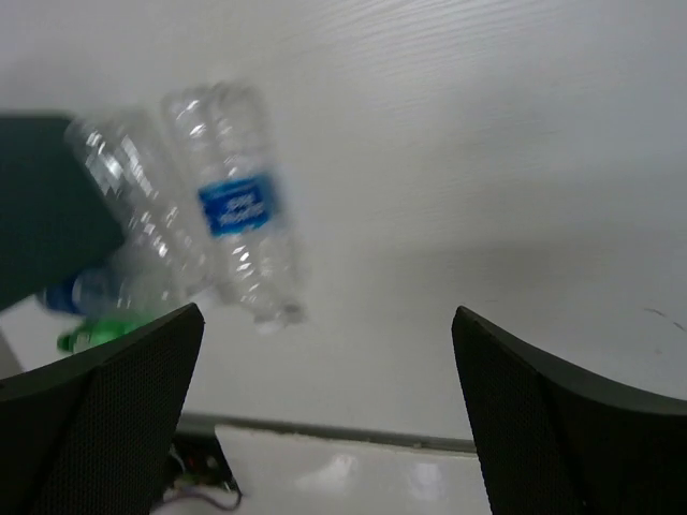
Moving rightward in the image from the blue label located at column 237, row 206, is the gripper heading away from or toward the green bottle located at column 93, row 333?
away from
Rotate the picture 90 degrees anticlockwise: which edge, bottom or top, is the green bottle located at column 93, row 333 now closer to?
bottom
